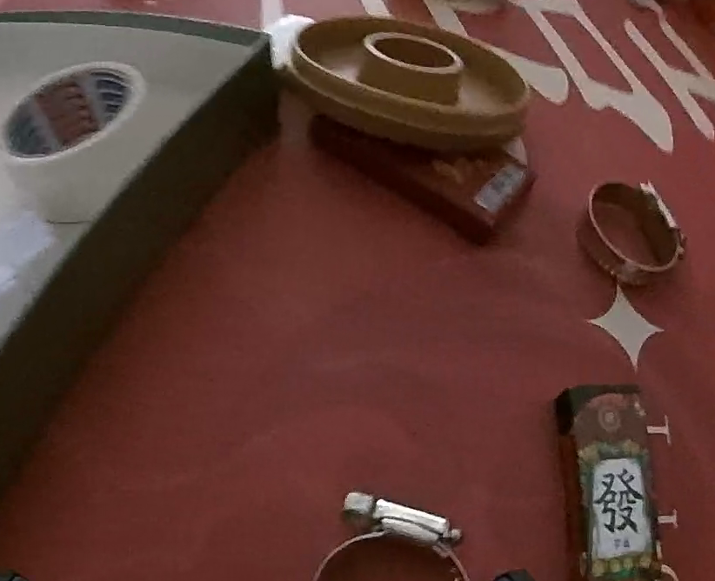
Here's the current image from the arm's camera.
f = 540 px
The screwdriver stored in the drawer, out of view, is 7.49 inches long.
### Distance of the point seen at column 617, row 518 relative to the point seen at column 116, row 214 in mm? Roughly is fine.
144 mm

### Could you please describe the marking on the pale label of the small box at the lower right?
It has a large, dark Chinese character on it.

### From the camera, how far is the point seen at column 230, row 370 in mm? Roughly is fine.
137 mm

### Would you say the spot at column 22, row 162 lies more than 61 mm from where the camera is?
yes

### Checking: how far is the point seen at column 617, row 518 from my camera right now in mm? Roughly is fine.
112 mm

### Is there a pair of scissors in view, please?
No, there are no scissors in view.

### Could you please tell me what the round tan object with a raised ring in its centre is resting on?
A dark red box

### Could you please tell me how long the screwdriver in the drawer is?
7.49 inches

